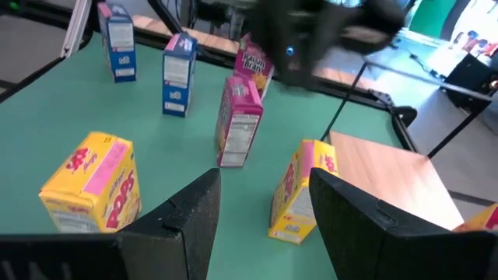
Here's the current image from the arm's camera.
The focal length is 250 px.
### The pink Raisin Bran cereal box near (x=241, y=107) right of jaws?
no

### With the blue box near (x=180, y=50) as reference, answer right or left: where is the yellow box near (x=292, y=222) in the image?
right

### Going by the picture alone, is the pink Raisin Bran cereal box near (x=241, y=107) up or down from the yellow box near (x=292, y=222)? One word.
up

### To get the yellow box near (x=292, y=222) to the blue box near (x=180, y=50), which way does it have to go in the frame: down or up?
up

